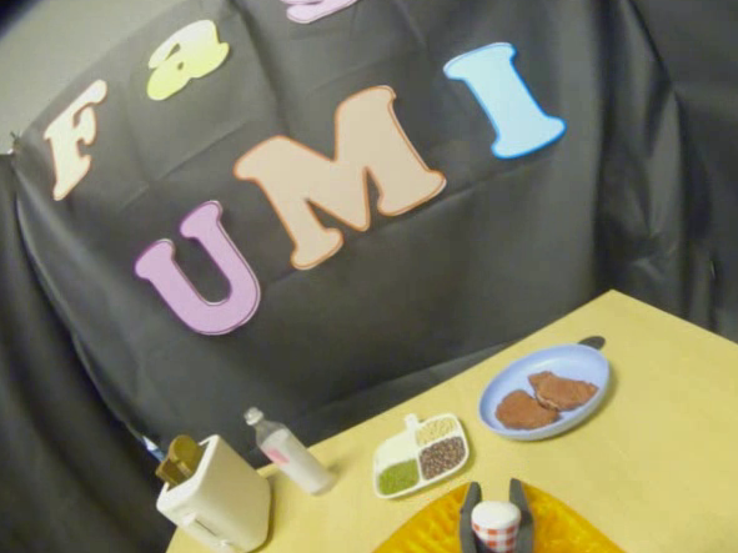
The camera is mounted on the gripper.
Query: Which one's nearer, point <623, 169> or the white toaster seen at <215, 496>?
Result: The white toaster seen at <215, 496>.
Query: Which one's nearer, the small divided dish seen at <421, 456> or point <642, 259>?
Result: The small divided dish seen at <421, 456>.
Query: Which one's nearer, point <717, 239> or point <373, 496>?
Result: Point <373, 496>.
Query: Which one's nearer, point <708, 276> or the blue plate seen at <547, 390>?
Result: The blue plate seen at <547, 390>.
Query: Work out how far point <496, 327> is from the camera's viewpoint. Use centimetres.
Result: Approximately 89.6 centimeters.
